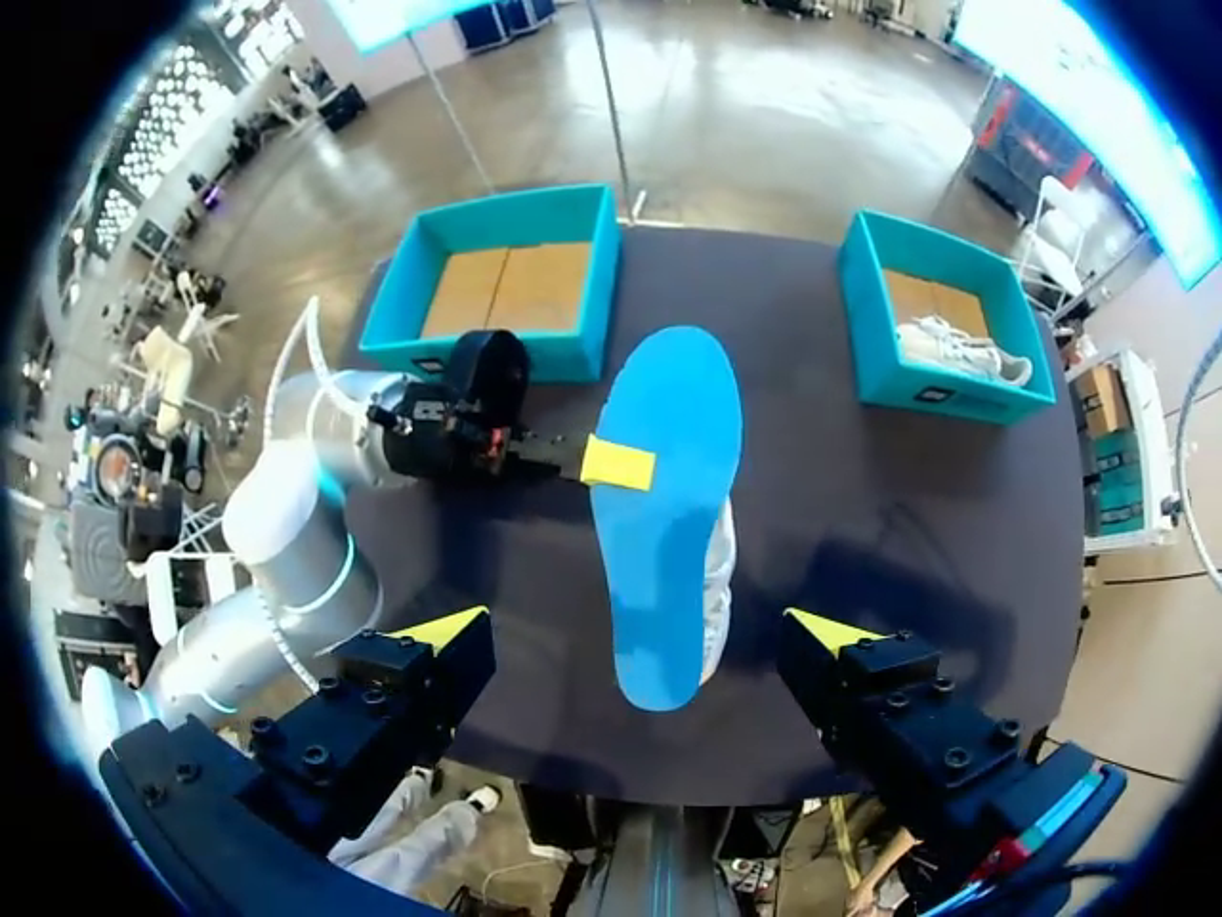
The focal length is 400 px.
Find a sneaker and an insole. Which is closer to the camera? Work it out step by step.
Sneaker: pixel (936, 342), depth ≈ 48.3 cm
Insole: pixel (673, 405), depth ≈ 24.1 cm
Compare the depths: 24.1 < 48.3
Answer: insole
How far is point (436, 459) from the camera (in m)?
0.23
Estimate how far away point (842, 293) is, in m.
0.60
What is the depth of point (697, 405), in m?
0.24
